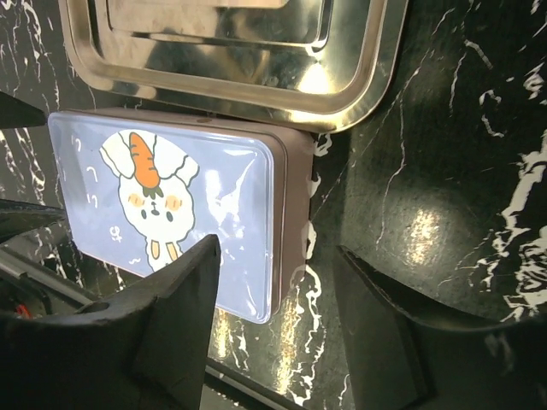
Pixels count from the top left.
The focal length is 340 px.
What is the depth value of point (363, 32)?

It's 17.2 cm away.

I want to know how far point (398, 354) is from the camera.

Around 6.6 cm.

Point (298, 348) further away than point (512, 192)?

Yes.

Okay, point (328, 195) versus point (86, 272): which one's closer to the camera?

I'd say point (328, 195).

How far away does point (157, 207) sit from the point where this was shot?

Around 21.9 cm.

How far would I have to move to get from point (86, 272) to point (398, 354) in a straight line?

Straight line: 41.7 cm.

